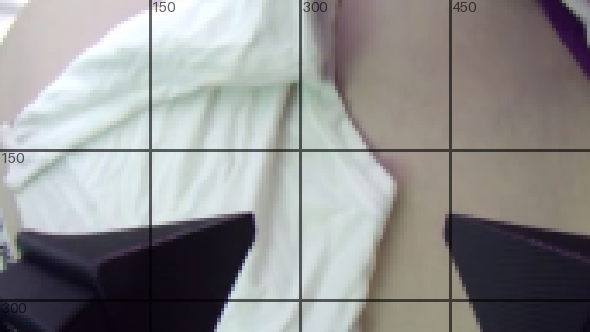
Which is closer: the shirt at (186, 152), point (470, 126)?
point (470, 126)
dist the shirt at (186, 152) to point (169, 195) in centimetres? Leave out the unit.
4.4
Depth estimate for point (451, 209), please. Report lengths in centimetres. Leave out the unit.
18.3
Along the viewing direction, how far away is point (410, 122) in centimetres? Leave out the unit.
18.3
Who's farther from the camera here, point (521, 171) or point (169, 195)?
point (169, 195)
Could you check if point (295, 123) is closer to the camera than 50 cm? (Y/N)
Y.
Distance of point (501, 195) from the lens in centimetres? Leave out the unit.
16.9
